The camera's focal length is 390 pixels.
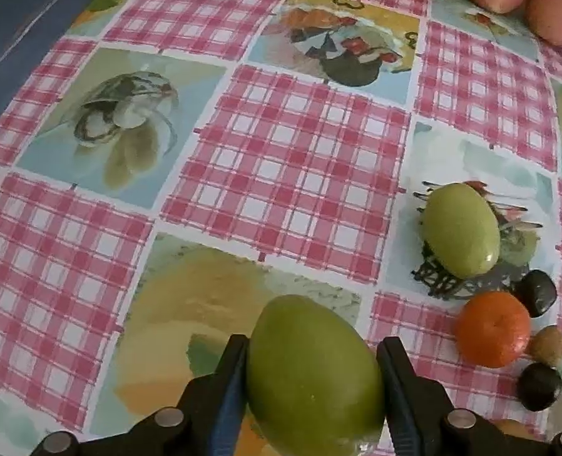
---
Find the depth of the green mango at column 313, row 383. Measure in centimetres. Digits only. 8.7
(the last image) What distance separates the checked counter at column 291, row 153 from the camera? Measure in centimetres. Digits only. 22.1
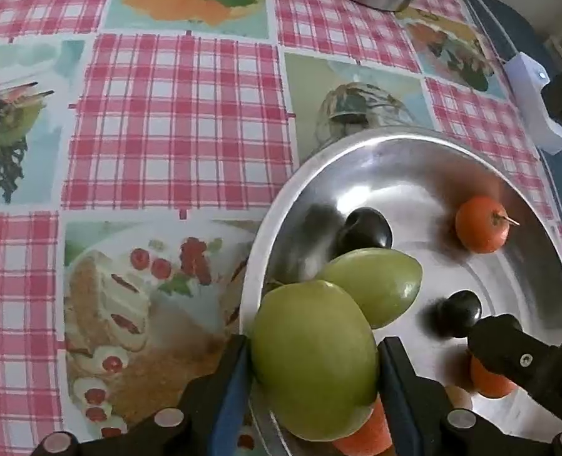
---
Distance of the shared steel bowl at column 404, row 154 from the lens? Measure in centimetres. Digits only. 20.7
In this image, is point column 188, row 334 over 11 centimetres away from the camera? Yes.
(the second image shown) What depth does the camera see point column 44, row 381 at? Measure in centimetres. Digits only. 13.2
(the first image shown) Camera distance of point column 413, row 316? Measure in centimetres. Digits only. 18.7
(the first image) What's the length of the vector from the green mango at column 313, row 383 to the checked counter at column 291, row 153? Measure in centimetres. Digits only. 15.6
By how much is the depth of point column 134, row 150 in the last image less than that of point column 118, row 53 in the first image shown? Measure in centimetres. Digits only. 6.6
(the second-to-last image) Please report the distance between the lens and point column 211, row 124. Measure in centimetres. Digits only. 22.6
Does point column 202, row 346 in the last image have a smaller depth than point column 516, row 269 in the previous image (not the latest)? Yes.
